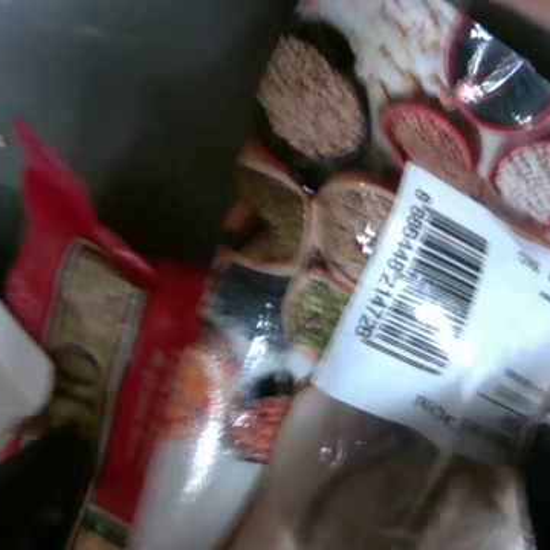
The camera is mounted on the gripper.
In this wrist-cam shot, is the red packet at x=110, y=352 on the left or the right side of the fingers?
Left
